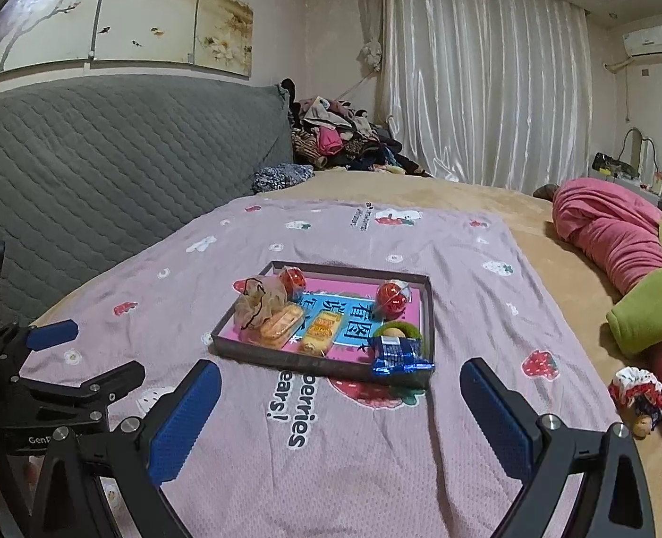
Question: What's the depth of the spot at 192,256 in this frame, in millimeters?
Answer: 654 mm

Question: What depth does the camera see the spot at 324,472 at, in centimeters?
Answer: 22.7 cm

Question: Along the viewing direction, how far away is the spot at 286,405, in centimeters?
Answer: 31.2 cm

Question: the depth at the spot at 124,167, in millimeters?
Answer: 672 mm

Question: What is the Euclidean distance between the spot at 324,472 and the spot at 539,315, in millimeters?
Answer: 447 mm

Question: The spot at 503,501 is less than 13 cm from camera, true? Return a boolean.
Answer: False

